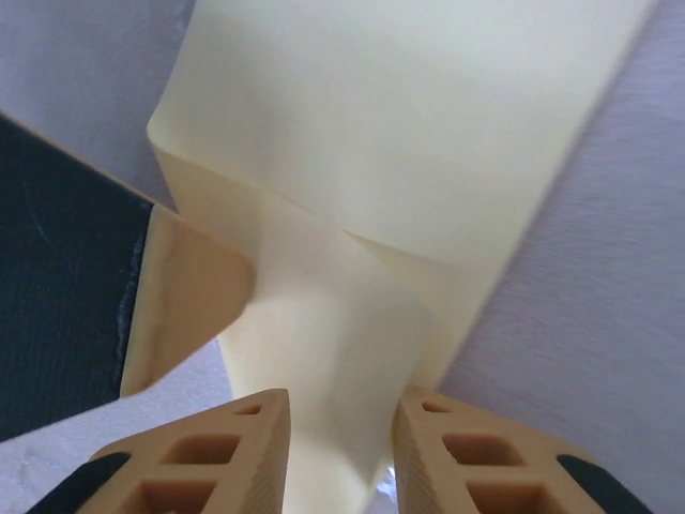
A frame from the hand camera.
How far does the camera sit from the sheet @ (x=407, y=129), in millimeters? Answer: The depth is 92 millimeters.
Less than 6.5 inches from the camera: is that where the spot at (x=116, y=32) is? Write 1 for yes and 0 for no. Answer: 1
